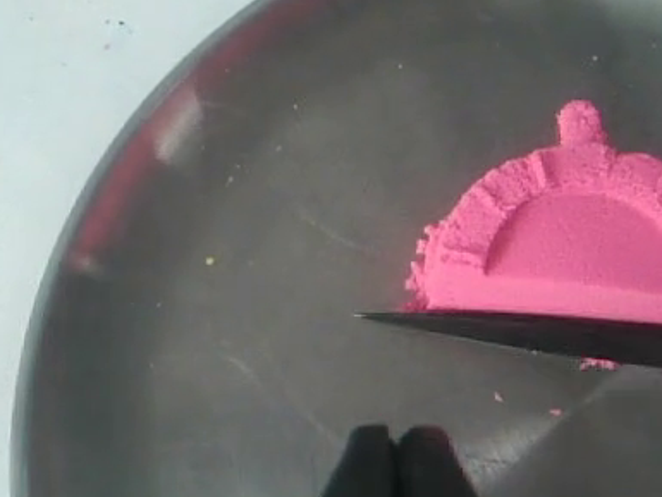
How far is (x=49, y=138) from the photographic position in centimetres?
24.6

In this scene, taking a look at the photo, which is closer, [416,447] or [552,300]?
[416,447]

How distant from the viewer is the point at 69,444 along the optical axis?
0.681 ft

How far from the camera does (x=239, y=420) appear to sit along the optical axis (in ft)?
0.686

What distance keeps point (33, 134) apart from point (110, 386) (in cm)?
8.0

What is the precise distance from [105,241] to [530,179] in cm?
10.7

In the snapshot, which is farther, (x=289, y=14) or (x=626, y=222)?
(x=289, y=14)

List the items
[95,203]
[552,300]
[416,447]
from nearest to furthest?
[416,447] < [552,300] < [95,203]

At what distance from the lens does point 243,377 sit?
0.694ft

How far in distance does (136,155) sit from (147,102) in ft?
0.051

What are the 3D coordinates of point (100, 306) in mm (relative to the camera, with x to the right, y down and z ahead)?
(-57, 15, 216)

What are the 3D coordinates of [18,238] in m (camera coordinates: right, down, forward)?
(-0.085, -0.003, 0.238)

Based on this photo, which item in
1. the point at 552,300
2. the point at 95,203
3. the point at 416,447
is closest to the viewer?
the point at 416,447

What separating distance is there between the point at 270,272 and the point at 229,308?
0.014m

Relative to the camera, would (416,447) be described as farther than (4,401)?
No

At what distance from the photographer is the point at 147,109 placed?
0.229 metres

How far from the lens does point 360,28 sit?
0.231 metres

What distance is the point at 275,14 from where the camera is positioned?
0.760 ft

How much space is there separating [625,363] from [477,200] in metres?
0.055

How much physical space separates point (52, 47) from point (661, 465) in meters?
0.202

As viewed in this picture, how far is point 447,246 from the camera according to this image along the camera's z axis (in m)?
0.188

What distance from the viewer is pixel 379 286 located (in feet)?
0.699

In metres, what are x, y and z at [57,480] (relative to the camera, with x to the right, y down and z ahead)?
(-0.064, 0.055, 0.206)
